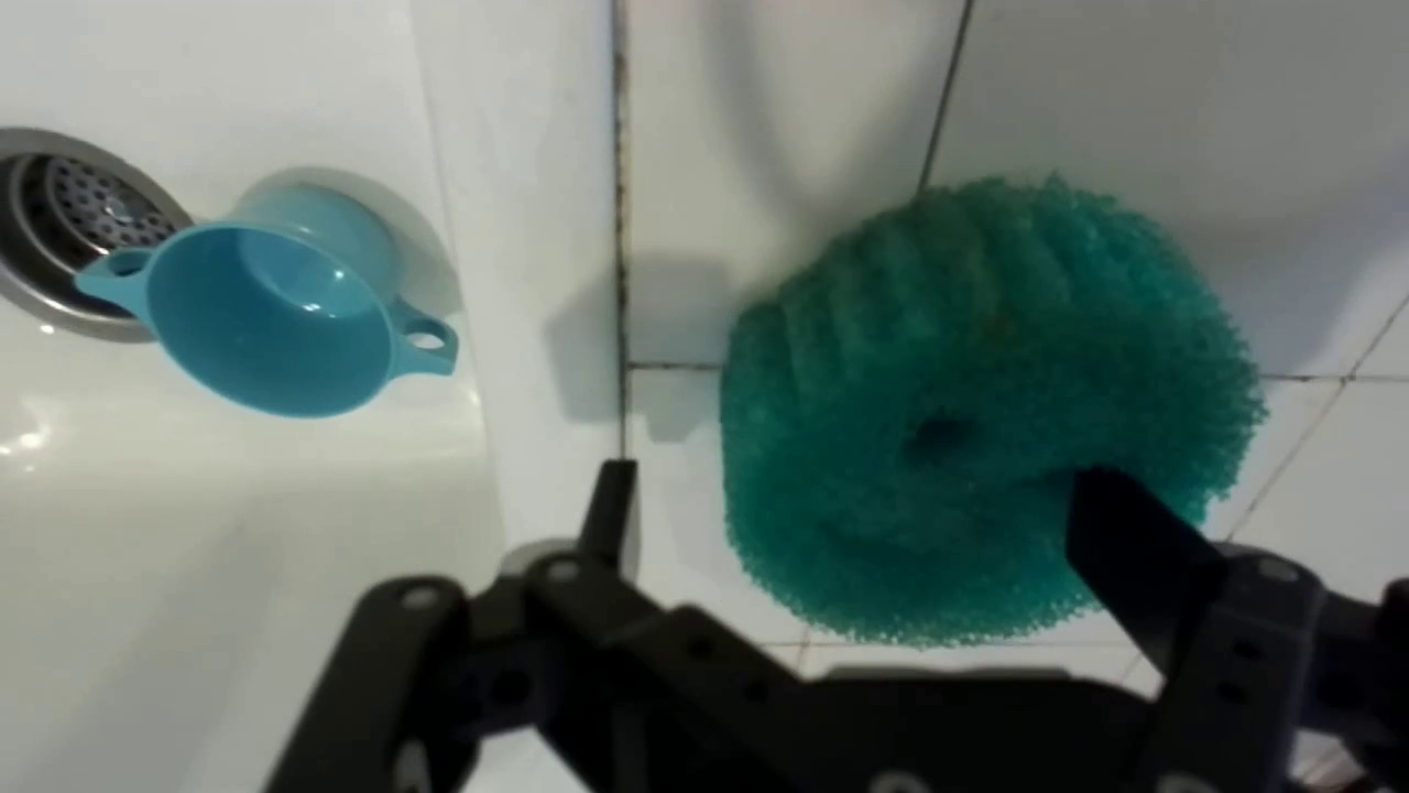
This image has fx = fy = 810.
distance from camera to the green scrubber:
5.0 inches
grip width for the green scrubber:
3.8 inches
